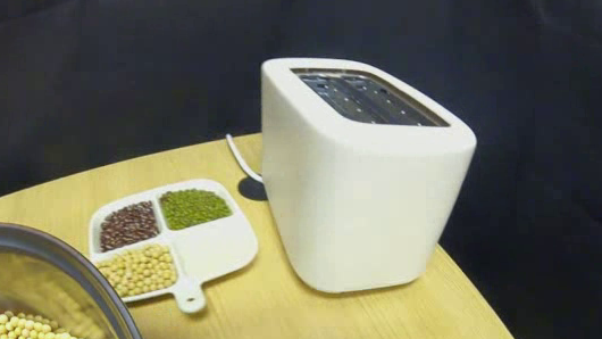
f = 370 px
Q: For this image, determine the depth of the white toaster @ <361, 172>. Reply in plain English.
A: In camera coordinates, the white toaster @ <361, 172> has a depth of 21.6 cm.
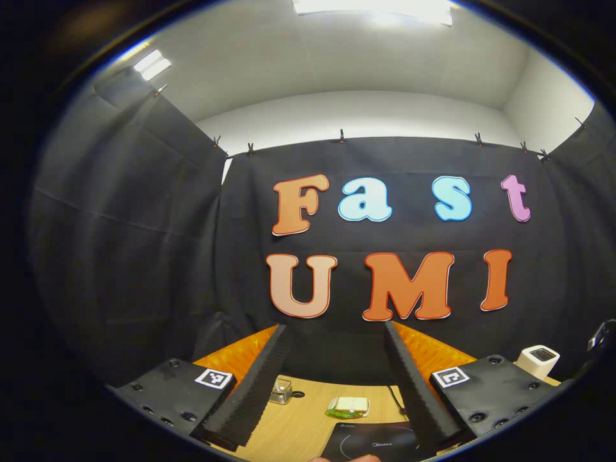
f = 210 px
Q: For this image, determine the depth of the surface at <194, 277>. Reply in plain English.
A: In camera coordinates, the surface at <194, 277> has a depth of 75.9 cm.
